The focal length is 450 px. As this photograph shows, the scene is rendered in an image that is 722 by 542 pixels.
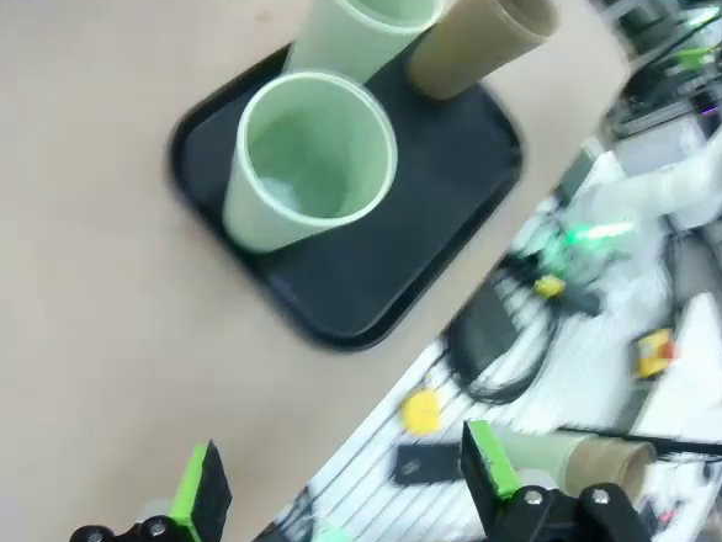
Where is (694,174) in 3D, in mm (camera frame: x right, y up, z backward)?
(529, 158, -558)

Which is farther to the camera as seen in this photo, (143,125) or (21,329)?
(143,125)

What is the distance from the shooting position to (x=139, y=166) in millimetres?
336

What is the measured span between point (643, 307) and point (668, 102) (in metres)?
1.577

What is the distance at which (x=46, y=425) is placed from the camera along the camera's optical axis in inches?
11.05

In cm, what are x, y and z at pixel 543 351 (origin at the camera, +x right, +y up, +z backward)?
(30.2, -13.1, -68.6)

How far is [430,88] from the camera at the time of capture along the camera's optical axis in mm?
440

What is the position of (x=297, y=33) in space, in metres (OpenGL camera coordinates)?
(-0.062, 0.238, -0.402)

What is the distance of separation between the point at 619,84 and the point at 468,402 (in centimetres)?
58.5

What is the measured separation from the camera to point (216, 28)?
370mm

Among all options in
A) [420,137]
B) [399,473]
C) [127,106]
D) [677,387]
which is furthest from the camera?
[677,387]

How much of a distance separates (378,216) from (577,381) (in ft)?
1.785

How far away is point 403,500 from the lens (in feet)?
1.843

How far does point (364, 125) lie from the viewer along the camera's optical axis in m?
0.257

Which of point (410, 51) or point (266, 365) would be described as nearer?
point (266, 365)

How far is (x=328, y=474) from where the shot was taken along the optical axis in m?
0.523

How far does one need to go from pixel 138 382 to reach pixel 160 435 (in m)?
0.047

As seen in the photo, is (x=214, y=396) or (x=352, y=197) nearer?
(x=352, y=197)

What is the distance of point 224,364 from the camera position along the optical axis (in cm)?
35.0

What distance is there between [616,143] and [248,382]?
6.940ft

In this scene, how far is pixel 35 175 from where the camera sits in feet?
0.976

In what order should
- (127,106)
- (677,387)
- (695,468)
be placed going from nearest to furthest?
1. (127,106)
2. (677,387)
3. (695,468)

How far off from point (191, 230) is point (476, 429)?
11.63 inches
